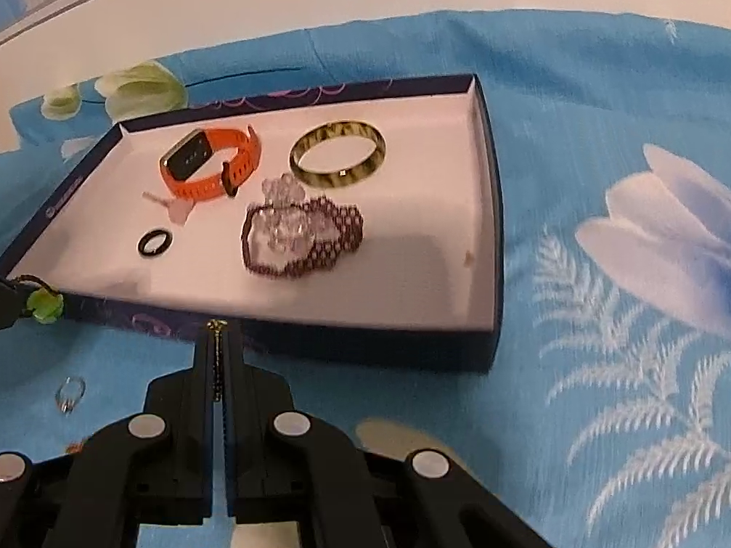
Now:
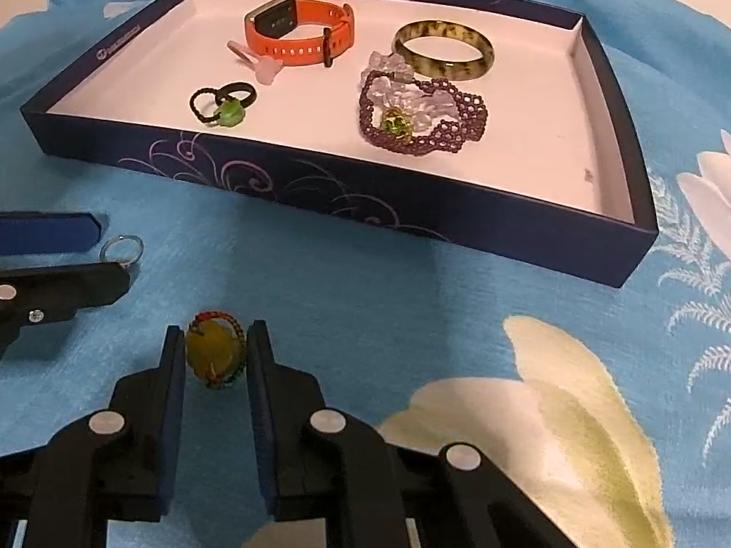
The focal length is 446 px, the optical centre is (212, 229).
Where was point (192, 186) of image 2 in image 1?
[117, 332]
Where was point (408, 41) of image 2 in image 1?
[304, 154]
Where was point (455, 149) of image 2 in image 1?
[330, 266]
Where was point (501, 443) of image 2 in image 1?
hidden
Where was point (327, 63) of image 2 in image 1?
[230, 193]
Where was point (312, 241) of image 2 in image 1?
hidden
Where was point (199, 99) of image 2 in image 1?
[125, 252]
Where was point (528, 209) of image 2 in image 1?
[359, 333]
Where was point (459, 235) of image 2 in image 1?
[317, 355]
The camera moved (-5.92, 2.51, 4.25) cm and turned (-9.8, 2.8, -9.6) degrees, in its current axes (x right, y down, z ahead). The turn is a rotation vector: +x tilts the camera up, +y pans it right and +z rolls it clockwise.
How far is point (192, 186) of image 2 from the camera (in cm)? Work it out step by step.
In image 1: (117, 332)
Lens distortion: small
Without the rotation = (117, 332) rotated by (9.8, -2.8, 9.6) degrees = (87, 236)
Shift in x = 87 - 192 = -105 px
Pixels from centre = 87 - 212 = -125 px
Depth = (focal length · move right - pixels from centre · move ahead) / shift = (446 · (-5.92) - (-125) · 4.25) / (-105) = (-2640.32 - (-531.25)) / (-105) = -2109.07 / (-105) = 20.1 cm
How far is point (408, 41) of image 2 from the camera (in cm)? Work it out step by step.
In image 1: (304, 154)
Lens distortion: too large to triangulate
Estimated depth ≈ 23.7 cm
